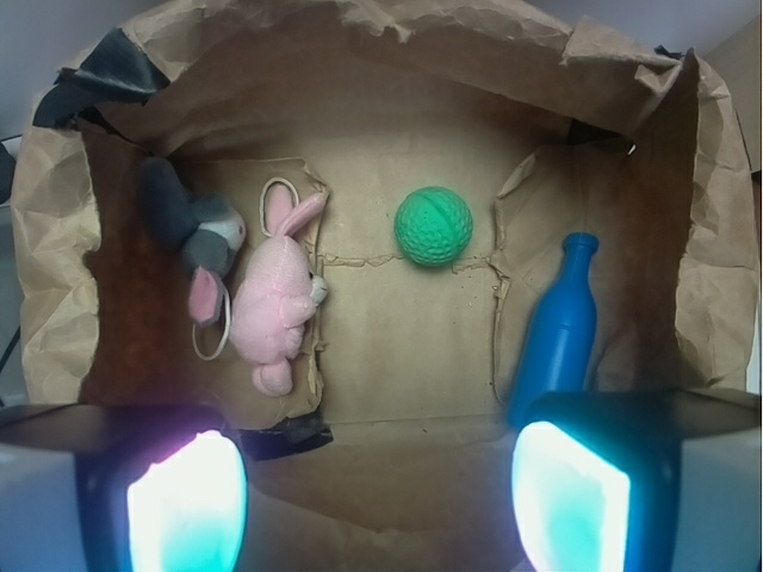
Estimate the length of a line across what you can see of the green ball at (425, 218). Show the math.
True size ≈ 4.0 cm
Edge pixels: (405, 198), (460, 253)
Apparent size = sqrt((460 - 405)^2 + (253 - 198)^2) = 78 px
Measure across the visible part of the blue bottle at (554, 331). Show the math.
True size ≈ 3.2 cm
Edge pixels: (531, 325), (593, 342)
Apparent size = sqrt((593 - 531)^2 + (342 - 325)^2) = 64 px
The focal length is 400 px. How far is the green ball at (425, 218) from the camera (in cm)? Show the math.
Depth = focal length * true size / apparent size = 400 * 4.0 / 78 = 20.5 cm
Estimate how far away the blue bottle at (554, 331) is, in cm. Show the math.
Depth = focal length * true size / apparent size = 400 * 3.2 / 64 = 20.0 cm
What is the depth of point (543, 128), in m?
0.22
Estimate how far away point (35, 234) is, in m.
0.11
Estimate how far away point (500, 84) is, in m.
0.17
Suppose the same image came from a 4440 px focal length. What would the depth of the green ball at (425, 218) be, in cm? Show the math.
Depth = focal length * true size / apparent size = 4440 * 4.0 / 78 = 227.7 cm
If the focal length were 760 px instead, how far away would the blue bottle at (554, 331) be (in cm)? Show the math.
Depth = focal length * true size / apparent size = 760 * 3.2 / 64 = 38.0 cm
